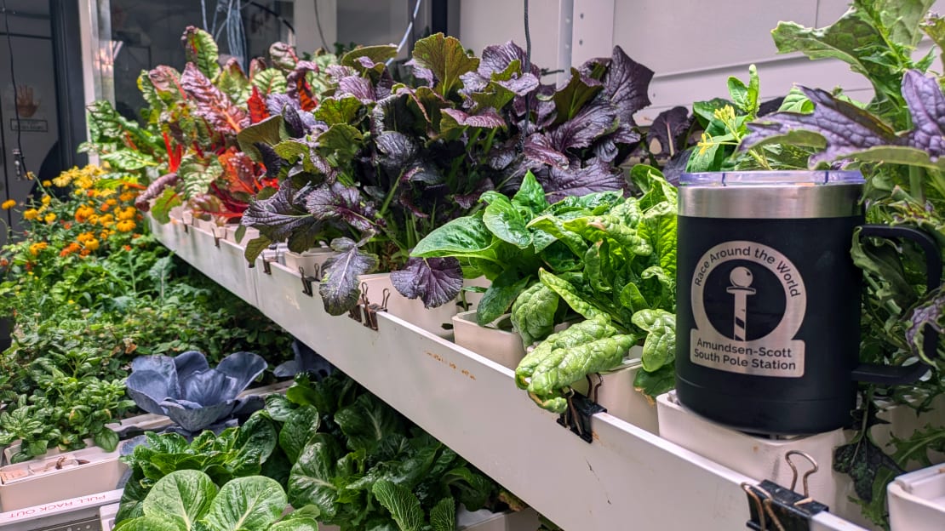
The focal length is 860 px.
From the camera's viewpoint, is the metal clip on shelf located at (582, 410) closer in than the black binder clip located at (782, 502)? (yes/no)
No
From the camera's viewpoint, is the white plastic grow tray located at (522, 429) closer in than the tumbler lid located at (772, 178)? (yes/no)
No
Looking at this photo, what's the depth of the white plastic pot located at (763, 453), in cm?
43.1 centimeters
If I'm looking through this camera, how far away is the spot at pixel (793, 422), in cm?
42.2 centimeters
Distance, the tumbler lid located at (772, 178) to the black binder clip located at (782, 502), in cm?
15.4 centimeters
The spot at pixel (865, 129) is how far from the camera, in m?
0.386 meters
